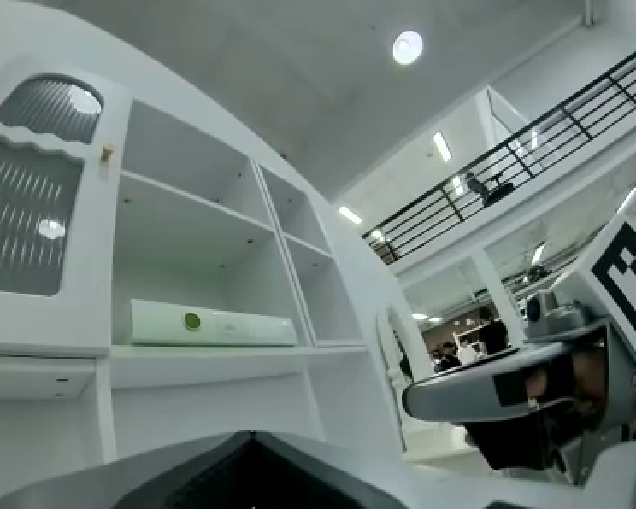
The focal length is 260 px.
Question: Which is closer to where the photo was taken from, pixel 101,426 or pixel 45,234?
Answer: Pixel 101,426.

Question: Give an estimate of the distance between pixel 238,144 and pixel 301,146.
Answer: 440.5 centimeters.

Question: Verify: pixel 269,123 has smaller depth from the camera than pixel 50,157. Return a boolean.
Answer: False

